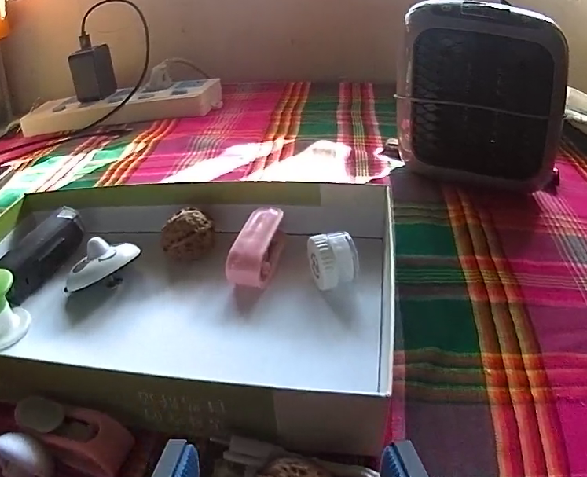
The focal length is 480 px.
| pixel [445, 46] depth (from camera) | 28.8 cm. |
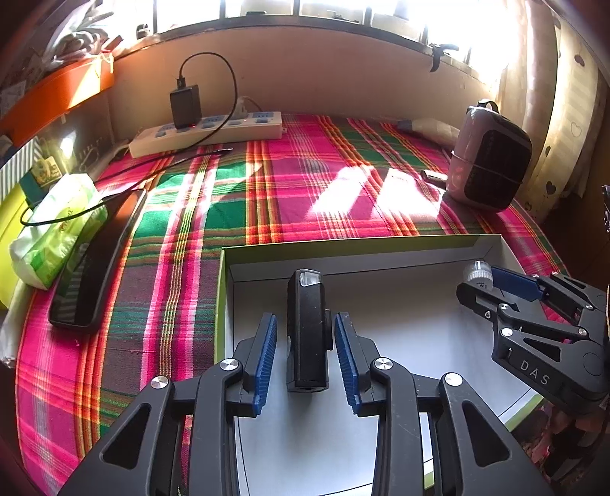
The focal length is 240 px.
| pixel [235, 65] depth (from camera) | 31.2 cm. |
